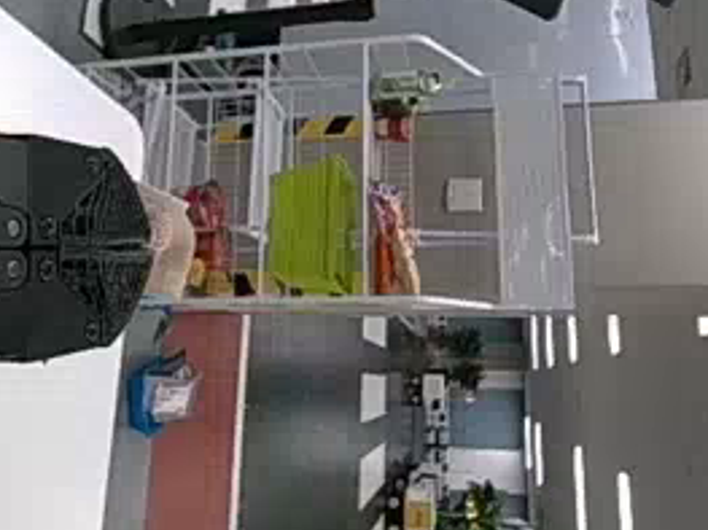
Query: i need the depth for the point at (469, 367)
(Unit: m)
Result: About 13.655 metres
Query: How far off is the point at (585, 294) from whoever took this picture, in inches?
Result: About 84.8 inches
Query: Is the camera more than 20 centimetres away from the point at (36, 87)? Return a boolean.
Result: True
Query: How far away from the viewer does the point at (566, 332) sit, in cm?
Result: About 885.4 centimetres
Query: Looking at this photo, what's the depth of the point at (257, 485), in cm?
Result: About 342.0 centimetres
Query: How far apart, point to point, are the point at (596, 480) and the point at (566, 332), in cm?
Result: About 235.2 centimetres
